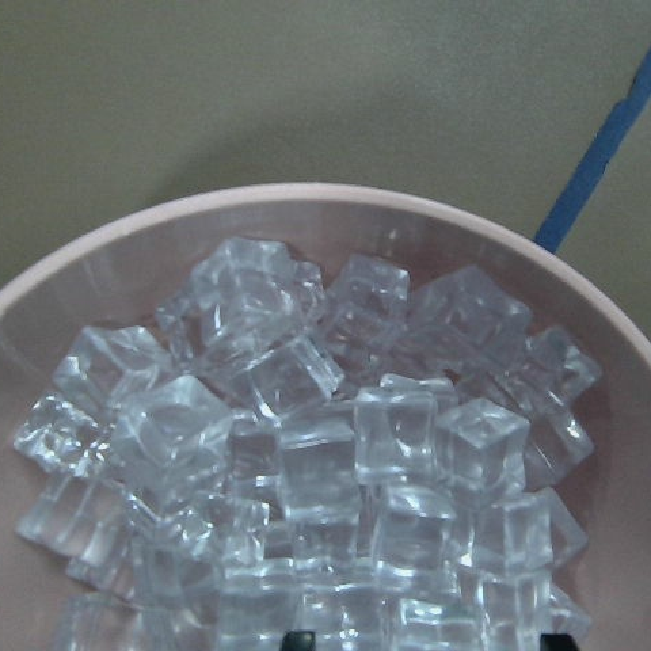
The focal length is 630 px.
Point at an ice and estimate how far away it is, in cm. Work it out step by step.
Position in the image: (482, 437)
Endpoints: (482, 399), (482, 505)
Apparent size = 505 - 399 = 106 px
Real size ≈ 3.0 cm
Distance = focal length × real size / apparent size = 630 × 3.0 / 106 = 17.8 cm
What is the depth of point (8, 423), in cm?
16.8
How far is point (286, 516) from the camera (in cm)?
18.0
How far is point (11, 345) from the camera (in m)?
0.144
